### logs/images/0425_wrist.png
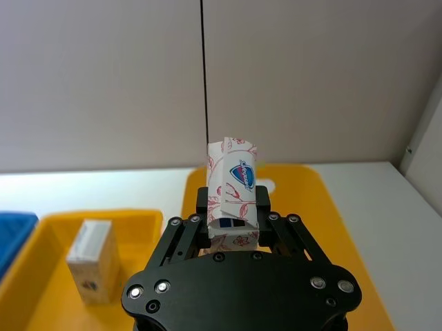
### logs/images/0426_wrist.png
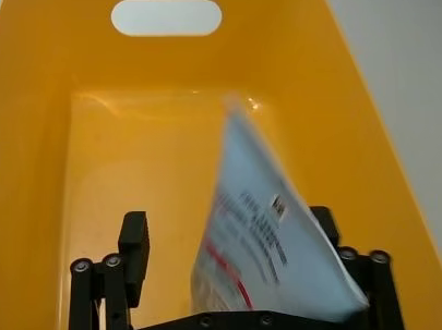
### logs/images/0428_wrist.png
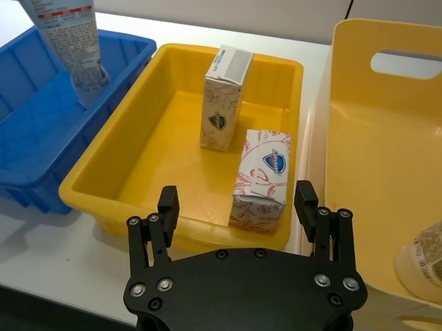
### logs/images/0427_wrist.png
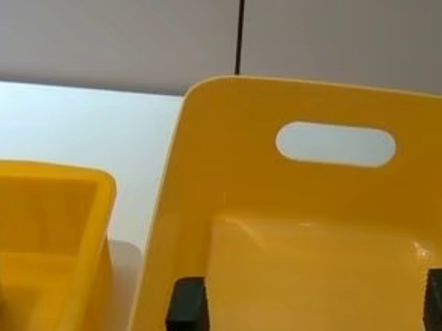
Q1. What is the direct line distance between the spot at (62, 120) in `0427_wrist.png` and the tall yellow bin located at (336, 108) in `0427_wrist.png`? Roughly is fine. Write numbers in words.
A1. twenty-five centimetres

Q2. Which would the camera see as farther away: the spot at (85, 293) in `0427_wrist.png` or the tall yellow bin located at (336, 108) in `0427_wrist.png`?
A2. the tall yellow bin located at (336, 108) in `0427_wrist.png`

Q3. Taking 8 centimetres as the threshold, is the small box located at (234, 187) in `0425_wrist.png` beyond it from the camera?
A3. yes

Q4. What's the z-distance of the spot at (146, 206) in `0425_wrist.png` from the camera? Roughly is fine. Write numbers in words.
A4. fifty centimetres

